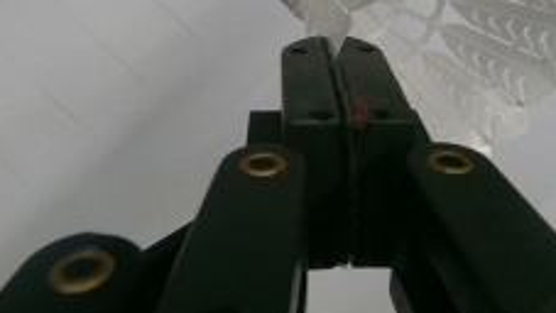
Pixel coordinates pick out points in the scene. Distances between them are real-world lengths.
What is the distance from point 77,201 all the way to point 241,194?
0.638 feet

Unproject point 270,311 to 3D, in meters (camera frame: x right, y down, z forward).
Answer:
(-0.001, 0.016, 0.057)

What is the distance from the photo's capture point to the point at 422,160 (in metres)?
0.081

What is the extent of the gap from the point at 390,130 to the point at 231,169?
0.090ft

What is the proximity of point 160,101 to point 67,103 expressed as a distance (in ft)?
0.152

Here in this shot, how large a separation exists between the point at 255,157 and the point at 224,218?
16 millimetres

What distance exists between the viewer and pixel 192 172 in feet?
0.912

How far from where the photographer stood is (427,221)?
0.074m

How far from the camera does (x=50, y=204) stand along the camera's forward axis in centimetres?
24.3

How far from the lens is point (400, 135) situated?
88mm

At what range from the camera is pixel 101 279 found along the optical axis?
0.205 feet

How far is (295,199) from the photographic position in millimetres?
74

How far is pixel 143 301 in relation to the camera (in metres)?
0.065

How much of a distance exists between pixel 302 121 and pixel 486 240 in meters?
0.036

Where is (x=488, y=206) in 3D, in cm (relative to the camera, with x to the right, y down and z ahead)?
(2.8, 0.7, 7.1)

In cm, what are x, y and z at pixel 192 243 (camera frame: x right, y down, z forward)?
(-1.0, 1.0, 6.6)

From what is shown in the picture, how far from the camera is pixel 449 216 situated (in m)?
0.069

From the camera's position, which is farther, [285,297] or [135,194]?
[135,194]

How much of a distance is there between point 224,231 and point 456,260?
0.095ft

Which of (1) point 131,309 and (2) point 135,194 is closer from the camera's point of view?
(1) point 131,309
